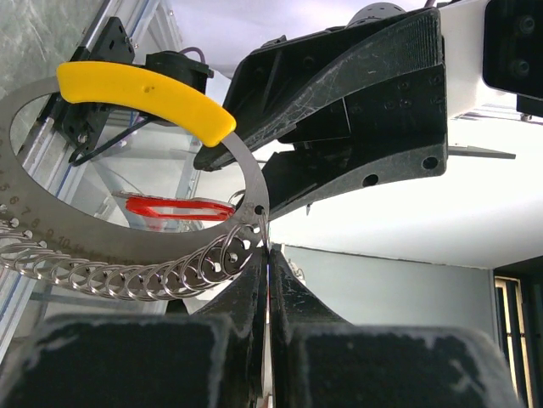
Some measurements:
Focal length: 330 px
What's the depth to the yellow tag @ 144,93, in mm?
The yellow tag @ 144,93 sits about 122 millimeters away.
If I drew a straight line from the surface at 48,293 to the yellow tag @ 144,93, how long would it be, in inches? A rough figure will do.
Close to 16 inches.
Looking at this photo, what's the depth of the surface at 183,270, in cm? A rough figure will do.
I'd estimate 14 centimeters.
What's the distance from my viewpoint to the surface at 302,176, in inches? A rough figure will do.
Looks like 7 inches.
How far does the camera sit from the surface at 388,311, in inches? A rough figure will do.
I'd estimate 104 inches.
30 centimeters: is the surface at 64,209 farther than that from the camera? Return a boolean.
false
